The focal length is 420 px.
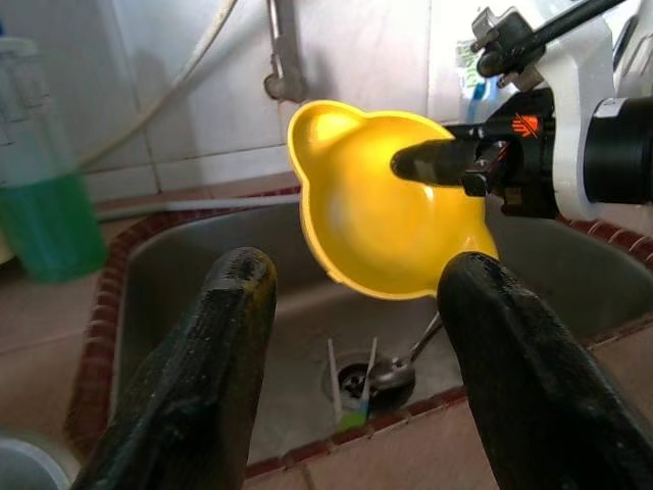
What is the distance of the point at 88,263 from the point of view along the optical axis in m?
0.333

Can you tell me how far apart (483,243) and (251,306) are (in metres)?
0.201

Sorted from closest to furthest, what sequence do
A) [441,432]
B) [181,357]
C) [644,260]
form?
1. [181,357]
2. [441,432]
3. [644,260]

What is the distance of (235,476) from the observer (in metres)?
0.067

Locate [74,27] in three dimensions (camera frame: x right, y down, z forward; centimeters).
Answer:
(-25.8, -22.6, 41.3)

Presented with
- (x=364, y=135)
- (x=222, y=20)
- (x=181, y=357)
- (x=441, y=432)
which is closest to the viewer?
(x=181, y=357)

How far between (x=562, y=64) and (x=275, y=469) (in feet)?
0.695

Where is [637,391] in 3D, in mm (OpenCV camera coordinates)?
(151, 70, 196)

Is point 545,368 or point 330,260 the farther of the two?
point 330,260

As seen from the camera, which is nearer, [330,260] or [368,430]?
[368,430]

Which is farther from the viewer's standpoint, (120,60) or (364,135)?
(120,60)

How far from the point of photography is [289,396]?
41.0cm

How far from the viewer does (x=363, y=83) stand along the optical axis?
55.0 cm

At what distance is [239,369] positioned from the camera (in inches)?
2.52

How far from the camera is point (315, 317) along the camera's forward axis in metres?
0.513

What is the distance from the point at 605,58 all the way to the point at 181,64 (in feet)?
1.385

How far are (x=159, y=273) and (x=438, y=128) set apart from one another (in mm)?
311

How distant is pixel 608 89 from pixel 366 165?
13.5 cm

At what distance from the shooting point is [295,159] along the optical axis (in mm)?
232

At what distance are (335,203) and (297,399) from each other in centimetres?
23.4

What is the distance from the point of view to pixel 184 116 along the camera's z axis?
48.1cm

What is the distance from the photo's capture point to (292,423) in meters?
0.382

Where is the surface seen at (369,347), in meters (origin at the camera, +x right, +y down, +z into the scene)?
(0.048, 0.113, 0.460)
